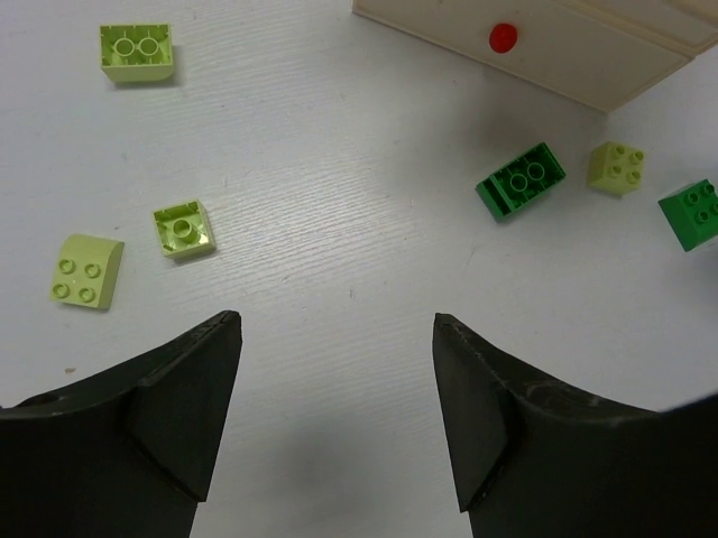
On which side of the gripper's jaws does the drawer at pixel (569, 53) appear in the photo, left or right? Right.
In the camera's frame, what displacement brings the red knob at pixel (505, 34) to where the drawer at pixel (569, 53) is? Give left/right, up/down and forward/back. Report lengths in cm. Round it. 5 cm right, 1 cm down and 1 cm forward.
